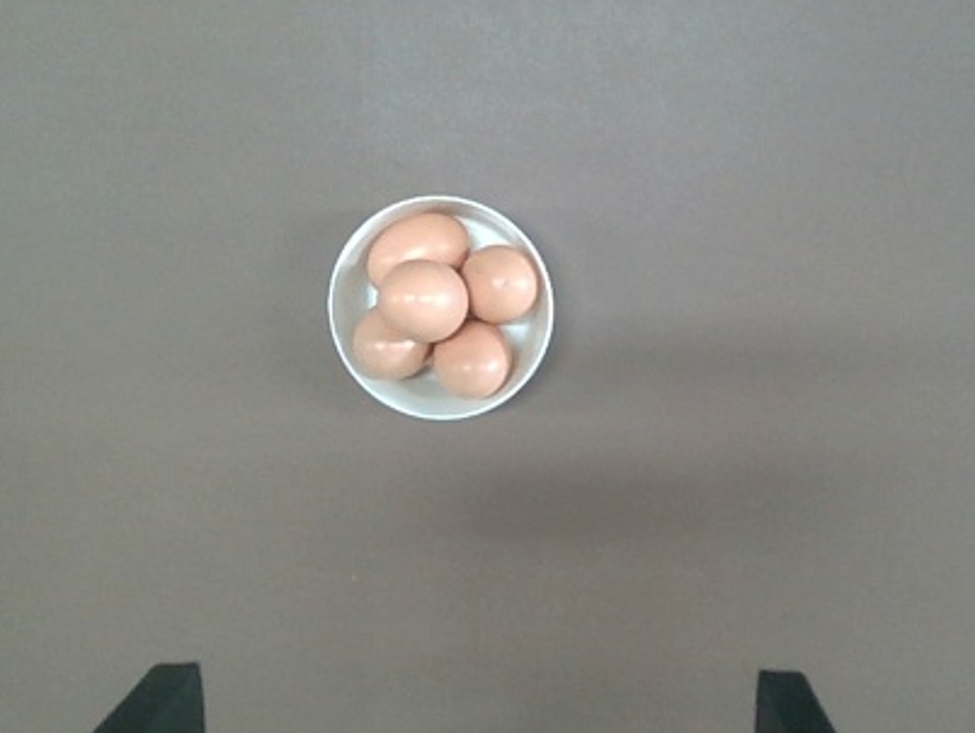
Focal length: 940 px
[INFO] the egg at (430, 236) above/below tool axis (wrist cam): 8.1 cm up.
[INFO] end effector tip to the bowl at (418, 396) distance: 35.3 cm.
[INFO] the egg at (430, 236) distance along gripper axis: 34.6 cm.
